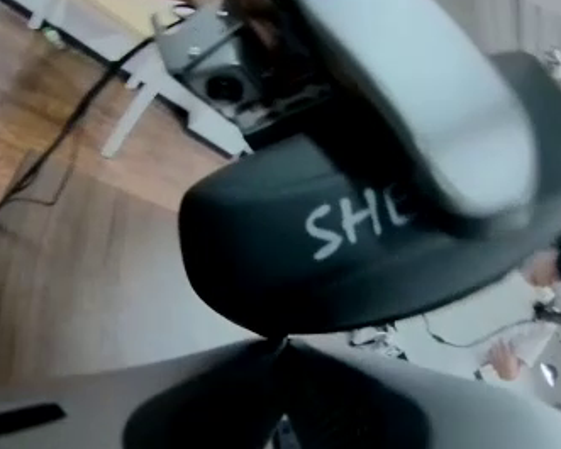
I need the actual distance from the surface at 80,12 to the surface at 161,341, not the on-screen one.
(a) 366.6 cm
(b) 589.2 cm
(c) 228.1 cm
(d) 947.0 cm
c
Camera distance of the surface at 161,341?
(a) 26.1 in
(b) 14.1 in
b
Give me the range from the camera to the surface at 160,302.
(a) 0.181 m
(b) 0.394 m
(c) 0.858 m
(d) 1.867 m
b
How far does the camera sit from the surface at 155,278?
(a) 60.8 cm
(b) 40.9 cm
b
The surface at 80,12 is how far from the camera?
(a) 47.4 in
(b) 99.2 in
a
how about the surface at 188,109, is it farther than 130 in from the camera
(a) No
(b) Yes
a
